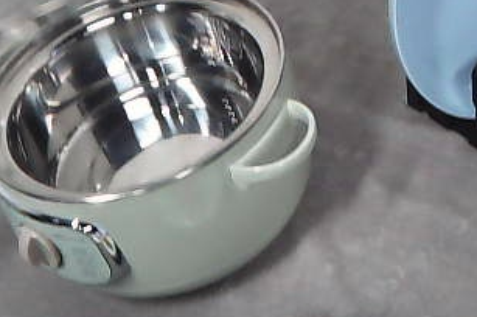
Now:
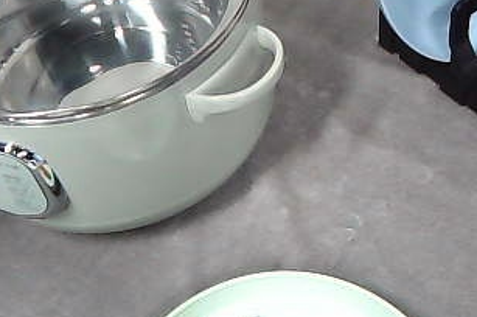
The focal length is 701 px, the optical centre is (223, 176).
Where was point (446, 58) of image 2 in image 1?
[472, 115]
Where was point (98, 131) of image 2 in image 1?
[154, 204]
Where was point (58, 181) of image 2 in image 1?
[119, 250]
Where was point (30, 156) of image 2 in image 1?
[94, 230]
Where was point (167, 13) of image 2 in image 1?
[208, 91]
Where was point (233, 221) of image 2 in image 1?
[282, 279]
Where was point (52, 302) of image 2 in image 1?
out of view
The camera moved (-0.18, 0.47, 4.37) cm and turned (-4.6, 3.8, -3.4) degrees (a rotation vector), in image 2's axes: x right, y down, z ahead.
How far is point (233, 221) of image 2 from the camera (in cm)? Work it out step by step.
In image 1: (282, 279)
Lens distortion: small
Without the rotation = (282, 279) rotated by (4.6, -3.8, 3.4) degrees = (231, 224)
Parallax in y = 224 - 221 = 3 px, too small to triangulate
Depth ≈ 50.3 cm
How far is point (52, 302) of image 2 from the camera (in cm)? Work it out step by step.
In image 1: out of view, so can't triangulate
Depth ≈ 48.3 cm
